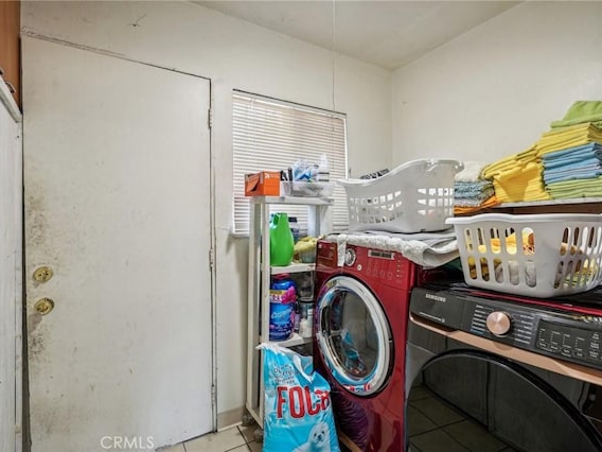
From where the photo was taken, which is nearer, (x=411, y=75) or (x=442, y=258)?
(x=442, y=258)

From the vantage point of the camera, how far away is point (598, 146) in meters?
1.31

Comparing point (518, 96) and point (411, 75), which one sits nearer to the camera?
point (518, 96)

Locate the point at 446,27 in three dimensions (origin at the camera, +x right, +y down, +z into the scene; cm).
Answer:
(97, -132, 204)

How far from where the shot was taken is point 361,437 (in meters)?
1.45

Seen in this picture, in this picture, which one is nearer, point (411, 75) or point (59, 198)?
point (59, 198)

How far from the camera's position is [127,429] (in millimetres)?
1621

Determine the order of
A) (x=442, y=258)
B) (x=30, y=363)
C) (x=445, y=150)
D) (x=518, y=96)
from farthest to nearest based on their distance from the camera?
(x=445, y=150) → (x=518, y=96) → (x=30, y=363) → (x=442, y=258)

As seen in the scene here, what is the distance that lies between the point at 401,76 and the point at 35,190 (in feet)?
8.53

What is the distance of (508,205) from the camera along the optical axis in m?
1.61

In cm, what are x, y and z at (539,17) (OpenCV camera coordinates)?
(135, -117, 174)

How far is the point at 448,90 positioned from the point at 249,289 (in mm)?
1956

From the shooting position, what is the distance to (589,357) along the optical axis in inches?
27.3

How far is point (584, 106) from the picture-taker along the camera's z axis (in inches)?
57.7

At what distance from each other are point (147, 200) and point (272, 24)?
1380 mm

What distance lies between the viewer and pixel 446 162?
4.39 ft

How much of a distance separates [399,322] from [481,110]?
1.59 meters

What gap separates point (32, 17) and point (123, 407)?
6.46 feet

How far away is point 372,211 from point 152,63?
1453 mm

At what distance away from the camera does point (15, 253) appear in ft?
4.31

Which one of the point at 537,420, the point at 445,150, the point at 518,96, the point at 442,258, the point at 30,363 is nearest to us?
the point at 537,420

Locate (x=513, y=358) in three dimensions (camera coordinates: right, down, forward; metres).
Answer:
(0.56, 0.35, 0.81)

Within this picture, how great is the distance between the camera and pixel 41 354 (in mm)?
1436
